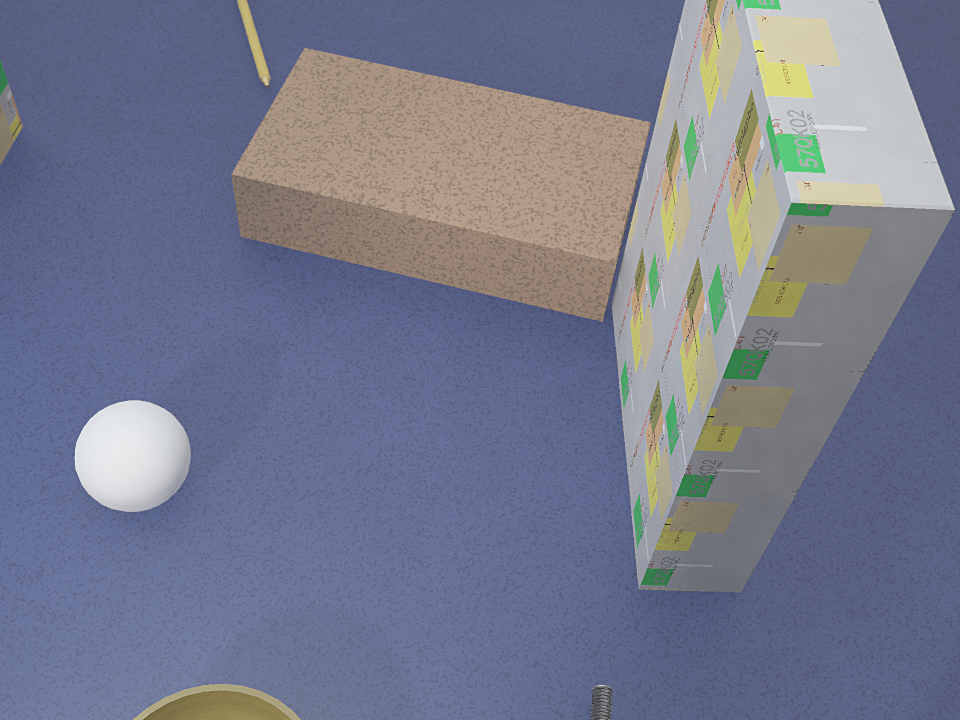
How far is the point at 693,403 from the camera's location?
1.551ft

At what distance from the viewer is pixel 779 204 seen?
367 mm

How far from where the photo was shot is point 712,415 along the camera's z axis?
44.9 centimetres

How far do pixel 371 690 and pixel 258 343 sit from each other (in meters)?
0.222

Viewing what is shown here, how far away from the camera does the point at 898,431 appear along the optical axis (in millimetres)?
646

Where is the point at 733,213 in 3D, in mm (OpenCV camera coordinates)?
(96, -55, 422)

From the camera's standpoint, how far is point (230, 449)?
0.610 metres

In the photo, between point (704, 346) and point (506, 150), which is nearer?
point (704, 346)

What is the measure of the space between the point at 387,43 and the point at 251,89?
112 millimetres

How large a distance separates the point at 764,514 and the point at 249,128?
0.451 metres

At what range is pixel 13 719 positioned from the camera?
0.514m

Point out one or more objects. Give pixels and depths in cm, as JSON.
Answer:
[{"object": "box", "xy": [443, 182], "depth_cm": 67.0}]

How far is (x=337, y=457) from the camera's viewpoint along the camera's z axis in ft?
2.006

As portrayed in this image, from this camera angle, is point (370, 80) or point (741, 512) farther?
point (370, 80)

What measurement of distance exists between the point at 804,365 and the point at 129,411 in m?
0.327

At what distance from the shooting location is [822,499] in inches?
24.20

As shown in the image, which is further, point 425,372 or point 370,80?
point 370,80

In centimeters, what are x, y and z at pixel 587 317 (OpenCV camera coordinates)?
(6.6, -2.6, 68.2)
